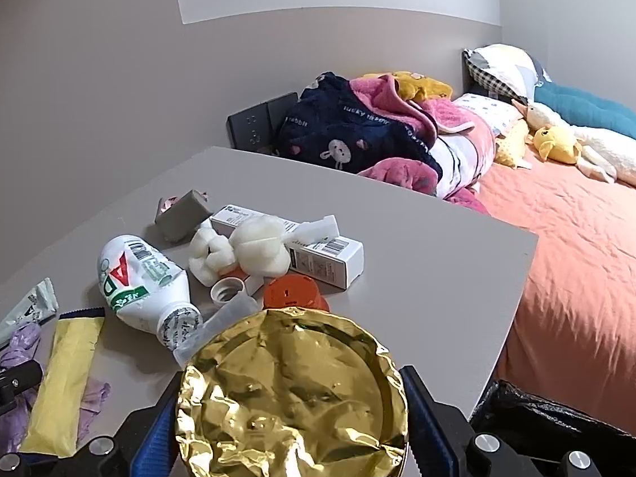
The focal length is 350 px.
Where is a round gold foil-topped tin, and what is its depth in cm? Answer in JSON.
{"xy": [293, 410], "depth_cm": 9.3}
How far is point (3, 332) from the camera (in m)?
0.26
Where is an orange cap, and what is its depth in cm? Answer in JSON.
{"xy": [293, 293], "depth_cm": 21.5}
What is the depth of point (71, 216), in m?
0.40
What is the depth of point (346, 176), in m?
0.39
